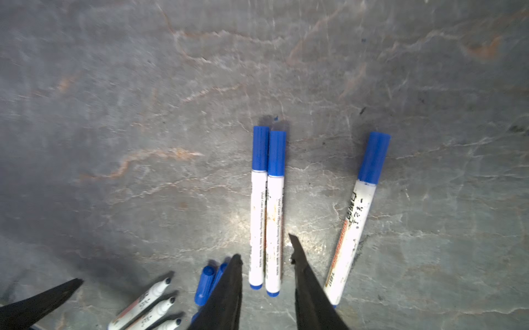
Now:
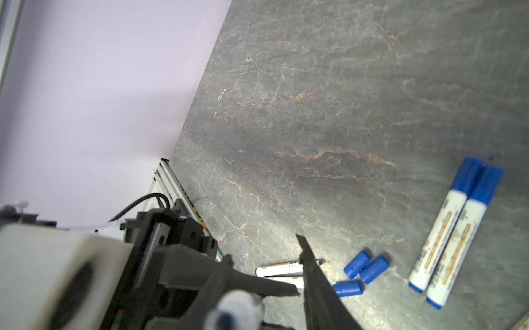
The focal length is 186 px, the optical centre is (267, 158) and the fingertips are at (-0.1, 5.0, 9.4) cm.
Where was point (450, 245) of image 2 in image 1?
[267, 230]
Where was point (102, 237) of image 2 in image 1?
out of view
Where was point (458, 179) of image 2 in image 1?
[255, 156]
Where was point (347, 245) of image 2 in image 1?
[192, 266]
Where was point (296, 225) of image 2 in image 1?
[136, 266]
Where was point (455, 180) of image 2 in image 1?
[253, 158]
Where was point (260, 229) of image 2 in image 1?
[101, 290]
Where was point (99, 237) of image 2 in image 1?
out of view
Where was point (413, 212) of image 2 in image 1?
[235, 204]
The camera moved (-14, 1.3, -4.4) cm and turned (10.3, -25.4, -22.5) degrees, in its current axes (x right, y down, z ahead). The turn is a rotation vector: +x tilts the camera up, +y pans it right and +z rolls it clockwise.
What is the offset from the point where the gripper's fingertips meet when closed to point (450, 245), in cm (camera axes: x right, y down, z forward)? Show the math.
Match in image 1: (267, 230)
Lens distortion: small
Corrected for the turn = (267, 230) rotated by (-10.3, 25.4, 22.5) degrees = (316, 289)
Shift in x = 316 − 450 = -134 px
Pixels from centre = 316 − 267 = 49 px
Depth = (focal length × move right − pixels from centre × move ahead) ÷ shift = (186 × (-14) − 49 × (-4.4)) ÷ (-134) = (-2604 − (-215.6)) ÷ (-134) = -2388.4 ÷ (-134) = 17.8 cm
Right of the camera ≈ 17.5 cm
Down from the camera ≈ 7.8 cm
Offset = (right, down, depth) − fingertips = (17.5, 7.8, 17.8) − (-0.1, 5.0, 9.4) = (17.6, 2.8, 8.4) cm
Is that point where the fingertips would close? no
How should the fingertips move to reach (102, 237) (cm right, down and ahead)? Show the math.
Match in image 1: out of view, so can't triangulate
Estimated depth ≈ 7.9 cm
Right of the camera ≈ -7.1 cm
Down from the camera ≈ 3.1 cm
Offset = (right, down, depth) − fingertips = (-7.1, 3.1, 7.9) − (-0.1, 5.0, 9.4) = (-7.0, -1.9, -1.5) cm
Is that point where the fingertips would close? no
